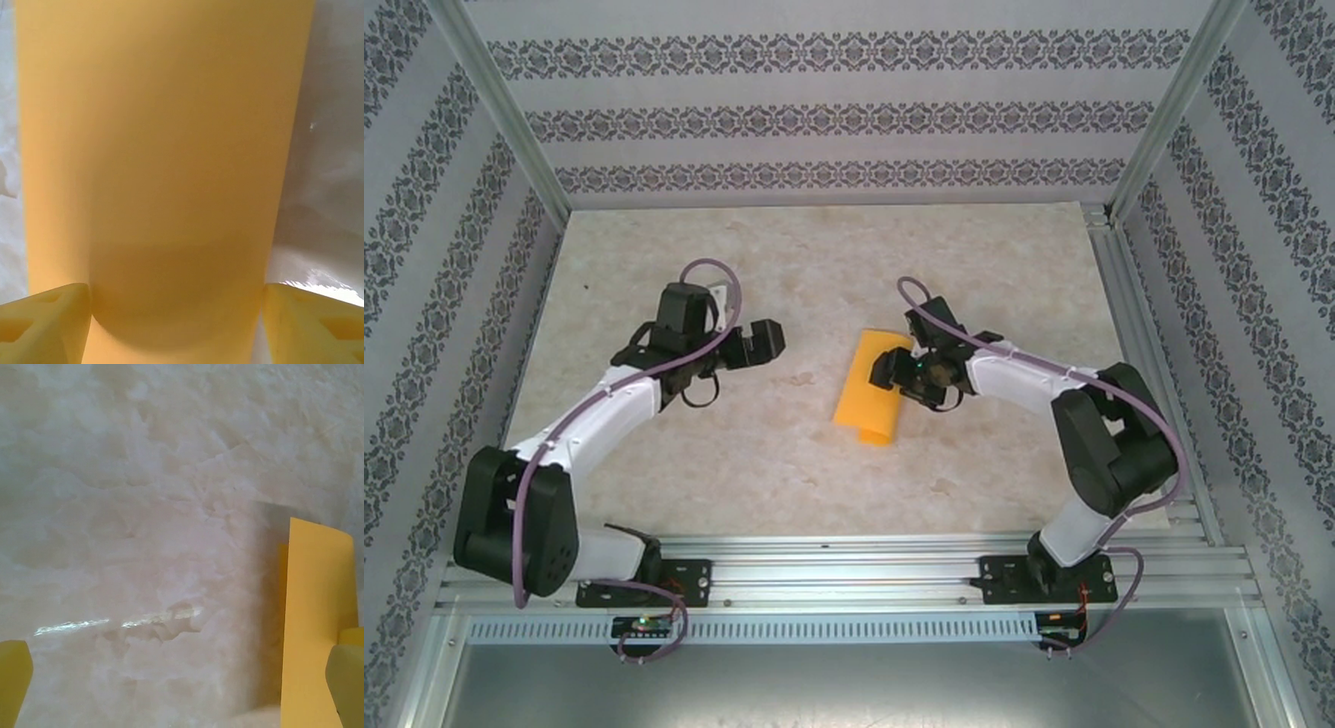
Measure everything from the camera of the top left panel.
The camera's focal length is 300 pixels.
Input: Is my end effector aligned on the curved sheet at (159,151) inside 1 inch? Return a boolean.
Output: False
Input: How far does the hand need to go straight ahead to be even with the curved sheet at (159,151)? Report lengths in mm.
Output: 14 millimeters
